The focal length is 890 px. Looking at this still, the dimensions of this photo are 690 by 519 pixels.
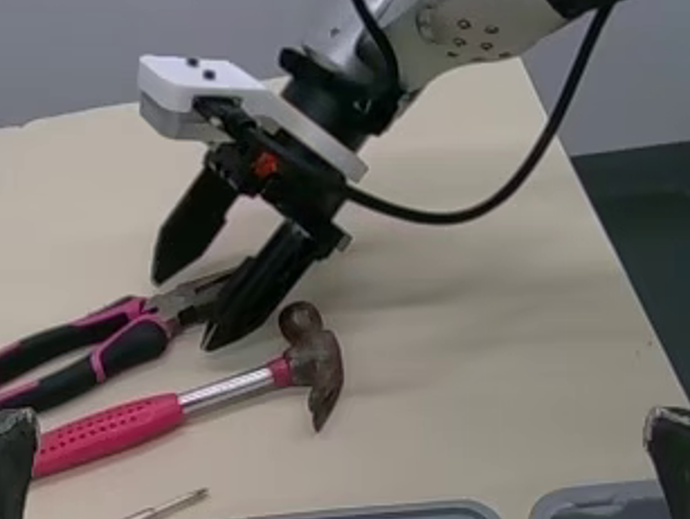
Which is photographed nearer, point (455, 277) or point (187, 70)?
point (187, 70)

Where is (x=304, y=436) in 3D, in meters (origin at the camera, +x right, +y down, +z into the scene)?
(-0.017, 0.076, 0.373)

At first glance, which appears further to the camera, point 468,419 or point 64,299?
point 64,299

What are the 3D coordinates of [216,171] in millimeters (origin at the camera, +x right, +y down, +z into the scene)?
(-61, -41, 420)

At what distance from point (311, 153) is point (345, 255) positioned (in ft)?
0.338

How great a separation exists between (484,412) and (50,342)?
0.713 feet

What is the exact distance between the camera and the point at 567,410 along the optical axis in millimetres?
365

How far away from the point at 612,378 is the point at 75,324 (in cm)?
25.8

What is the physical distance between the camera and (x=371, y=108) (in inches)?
16.60

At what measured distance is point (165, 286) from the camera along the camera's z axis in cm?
47.8

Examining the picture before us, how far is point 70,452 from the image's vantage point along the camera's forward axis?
14.46 inches

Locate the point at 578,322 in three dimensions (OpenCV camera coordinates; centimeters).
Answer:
(10.7, 3.0, 41.2)

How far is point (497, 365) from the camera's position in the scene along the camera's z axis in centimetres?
39.4

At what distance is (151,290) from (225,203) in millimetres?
75

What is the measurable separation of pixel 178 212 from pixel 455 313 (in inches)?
5.74

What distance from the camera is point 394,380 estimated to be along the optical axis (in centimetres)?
39.5

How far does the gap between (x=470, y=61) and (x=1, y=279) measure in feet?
0.975

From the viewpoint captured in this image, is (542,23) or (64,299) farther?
(64,299)

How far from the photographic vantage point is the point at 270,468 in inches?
14.19

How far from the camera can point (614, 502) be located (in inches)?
11.64

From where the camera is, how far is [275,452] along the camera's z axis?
0.368 metres
